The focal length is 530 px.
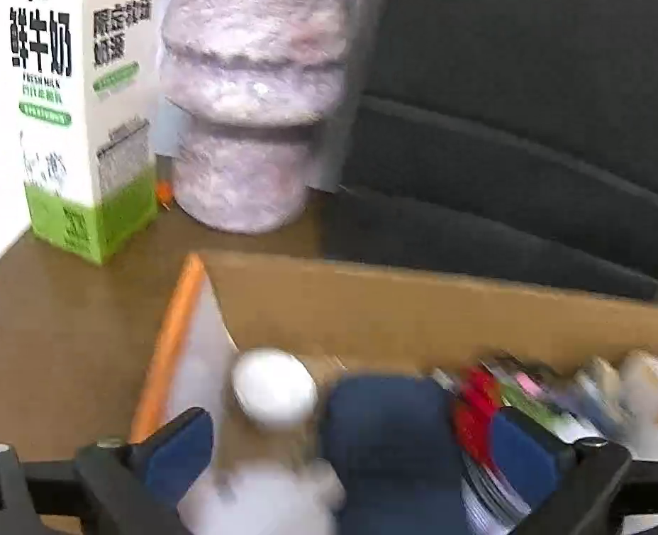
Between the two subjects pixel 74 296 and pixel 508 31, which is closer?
pixel 508 31

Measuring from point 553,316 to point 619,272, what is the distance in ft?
0.305

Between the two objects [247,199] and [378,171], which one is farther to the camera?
[247,199]

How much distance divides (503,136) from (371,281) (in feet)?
0.419

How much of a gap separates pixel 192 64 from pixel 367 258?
18.0cm

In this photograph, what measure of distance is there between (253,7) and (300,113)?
0.077m

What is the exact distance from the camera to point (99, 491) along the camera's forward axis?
0.076m

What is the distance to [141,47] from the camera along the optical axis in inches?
11.62

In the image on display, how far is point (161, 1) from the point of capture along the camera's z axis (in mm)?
296

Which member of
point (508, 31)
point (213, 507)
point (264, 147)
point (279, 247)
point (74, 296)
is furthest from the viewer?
point (279, 247)

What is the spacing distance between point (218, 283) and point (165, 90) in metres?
0.146

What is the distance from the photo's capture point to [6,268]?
12.77 inches

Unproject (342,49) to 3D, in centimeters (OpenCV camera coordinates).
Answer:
(0.8, -13.8, 31.7)

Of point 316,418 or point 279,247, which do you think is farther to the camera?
point 279,247

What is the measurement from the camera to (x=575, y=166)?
307 mm

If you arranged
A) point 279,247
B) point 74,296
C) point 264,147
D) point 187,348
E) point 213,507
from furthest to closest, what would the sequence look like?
1. point 279,247
2. point 264,147
3. point 74,296
4. point 187,348
5. point 213,507

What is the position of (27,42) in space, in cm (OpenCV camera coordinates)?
(-17.7, -13.2, 25.4)

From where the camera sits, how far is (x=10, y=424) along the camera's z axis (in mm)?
240

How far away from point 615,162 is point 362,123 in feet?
0.537

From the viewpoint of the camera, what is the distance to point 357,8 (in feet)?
1.028

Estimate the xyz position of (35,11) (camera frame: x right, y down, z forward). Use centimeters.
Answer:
(-16.6, -14.4, 24.0)

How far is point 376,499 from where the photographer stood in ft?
0.712

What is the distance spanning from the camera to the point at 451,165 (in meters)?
0.329
